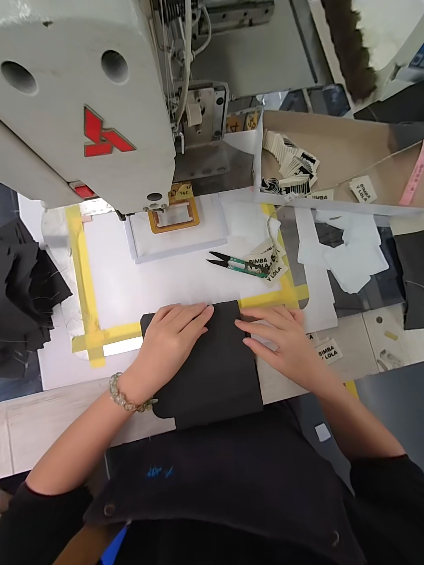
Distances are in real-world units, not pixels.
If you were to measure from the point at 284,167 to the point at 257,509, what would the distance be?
1.553 ft

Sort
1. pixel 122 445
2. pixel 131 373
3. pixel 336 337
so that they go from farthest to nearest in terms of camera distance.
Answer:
pixel 336 337
pixel 122 445
pixel 131 373

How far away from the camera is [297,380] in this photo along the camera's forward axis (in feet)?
0.86

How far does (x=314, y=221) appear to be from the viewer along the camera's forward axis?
0.36 m

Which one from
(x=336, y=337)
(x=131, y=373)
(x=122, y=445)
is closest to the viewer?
(x=131, y=373)

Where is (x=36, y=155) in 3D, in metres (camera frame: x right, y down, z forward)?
(-0.143, -0.104, 0.159)

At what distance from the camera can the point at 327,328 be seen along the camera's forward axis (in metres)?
0.35

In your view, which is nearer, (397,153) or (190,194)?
(190,194)

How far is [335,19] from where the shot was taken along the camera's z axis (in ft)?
1.34

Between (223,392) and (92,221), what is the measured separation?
379 mm

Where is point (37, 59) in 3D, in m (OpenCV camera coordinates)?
(-0.089, -0.113, 0.099)

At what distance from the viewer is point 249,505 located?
0.648 feet

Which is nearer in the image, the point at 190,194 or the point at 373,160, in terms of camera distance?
the point at 190,194

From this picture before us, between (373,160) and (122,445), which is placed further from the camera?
(373,160)

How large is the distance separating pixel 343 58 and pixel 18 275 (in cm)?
73.1

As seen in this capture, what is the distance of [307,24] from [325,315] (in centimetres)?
61.6

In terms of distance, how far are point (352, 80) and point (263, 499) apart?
70.9cm

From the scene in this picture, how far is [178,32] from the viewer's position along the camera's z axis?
0.28 metres

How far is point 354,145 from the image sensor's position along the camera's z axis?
362 mm

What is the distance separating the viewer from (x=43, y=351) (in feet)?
1.02

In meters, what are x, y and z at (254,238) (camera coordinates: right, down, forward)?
(0.075, -0.079, 0.347)

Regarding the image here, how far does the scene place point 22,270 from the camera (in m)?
0.29

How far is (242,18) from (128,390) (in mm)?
660
